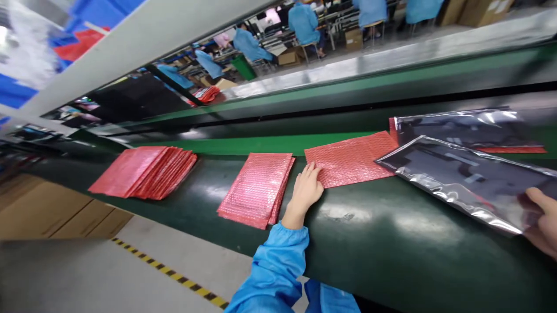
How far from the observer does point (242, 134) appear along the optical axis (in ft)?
5.837

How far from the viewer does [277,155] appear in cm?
52.1

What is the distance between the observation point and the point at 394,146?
1.214ft

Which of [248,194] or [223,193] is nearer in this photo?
[248,194]

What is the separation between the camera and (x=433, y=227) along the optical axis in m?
0.238

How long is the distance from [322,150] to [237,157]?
446mm

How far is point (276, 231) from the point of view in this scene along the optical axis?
0.343m

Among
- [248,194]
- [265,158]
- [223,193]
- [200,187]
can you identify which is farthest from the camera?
[200,187]

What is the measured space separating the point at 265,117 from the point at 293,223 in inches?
41.15

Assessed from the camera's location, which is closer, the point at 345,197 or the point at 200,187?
the point at 345,197

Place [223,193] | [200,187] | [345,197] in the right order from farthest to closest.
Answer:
1. [200,187]
2. [223,193]
3. [345,197]

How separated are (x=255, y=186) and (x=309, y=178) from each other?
0.188m

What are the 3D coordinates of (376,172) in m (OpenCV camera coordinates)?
(0.264, 0.059, 0.348)

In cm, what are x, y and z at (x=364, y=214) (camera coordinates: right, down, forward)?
(20.3, 18.4, 31.4)

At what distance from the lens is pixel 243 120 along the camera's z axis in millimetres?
1357

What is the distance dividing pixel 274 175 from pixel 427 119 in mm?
542

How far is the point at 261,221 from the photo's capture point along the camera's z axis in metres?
0.424

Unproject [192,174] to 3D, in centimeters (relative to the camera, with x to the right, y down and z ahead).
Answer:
(-39.4, 11.1, 79.0)

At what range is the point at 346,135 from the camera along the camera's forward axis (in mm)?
1793

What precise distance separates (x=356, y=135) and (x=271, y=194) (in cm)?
175.1

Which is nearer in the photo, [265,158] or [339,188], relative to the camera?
[339,188]

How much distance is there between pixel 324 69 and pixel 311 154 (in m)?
0.857

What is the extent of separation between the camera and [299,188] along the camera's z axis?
388mm
